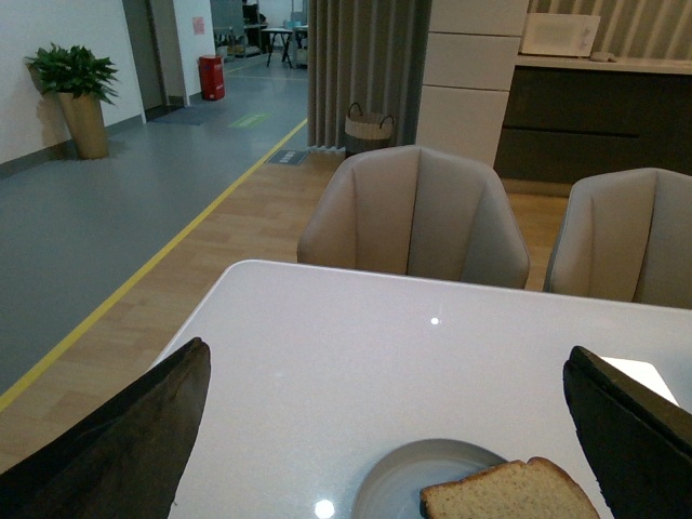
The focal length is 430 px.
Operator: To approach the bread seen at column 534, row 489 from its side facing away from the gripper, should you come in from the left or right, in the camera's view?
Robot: right
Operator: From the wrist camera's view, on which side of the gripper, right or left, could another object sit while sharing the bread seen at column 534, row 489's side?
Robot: right
